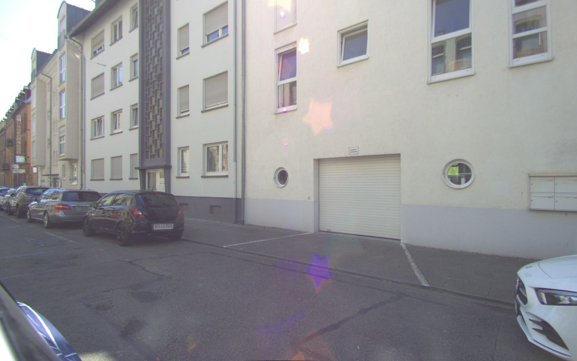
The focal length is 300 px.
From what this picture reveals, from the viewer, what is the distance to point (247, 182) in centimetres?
1132

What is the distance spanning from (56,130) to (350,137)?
99.0 ft

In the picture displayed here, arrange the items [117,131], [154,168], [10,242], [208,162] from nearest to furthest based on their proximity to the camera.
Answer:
[10,242]
[208,162]
[154,168]
[117,131]

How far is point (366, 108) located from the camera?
8368mm

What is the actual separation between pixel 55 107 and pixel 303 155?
1165 inches

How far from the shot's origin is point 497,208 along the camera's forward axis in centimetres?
644

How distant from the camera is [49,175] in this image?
88.0 ft

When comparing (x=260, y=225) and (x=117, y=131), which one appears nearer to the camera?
(x=260, y=225)

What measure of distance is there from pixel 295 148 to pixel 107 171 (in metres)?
15.1

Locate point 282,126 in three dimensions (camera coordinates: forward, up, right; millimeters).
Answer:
(10285, 1763, -70)

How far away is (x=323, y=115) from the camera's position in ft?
30.3

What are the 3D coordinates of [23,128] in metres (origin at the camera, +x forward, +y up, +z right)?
(40.64, 6.65, -35.34)

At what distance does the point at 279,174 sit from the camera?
417 inches

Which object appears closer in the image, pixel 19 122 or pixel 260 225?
pixel 260 225

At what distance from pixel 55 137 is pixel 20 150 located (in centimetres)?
1534

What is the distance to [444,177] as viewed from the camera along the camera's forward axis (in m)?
7.12

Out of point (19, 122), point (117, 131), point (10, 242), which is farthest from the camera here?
point (19, 122)

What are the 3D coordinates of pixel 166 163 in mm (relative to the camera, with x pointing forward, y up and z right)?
(14556, 743, -5724)

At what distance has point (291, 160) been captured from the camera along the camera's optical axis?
32.8 feet

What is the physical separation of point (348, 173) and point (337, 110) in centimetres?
183

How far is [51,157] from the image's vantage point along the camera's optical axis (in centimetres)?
2905

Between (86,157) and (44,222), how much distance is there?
12573 mm

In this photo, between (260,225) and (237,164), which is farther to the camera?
(237,164)
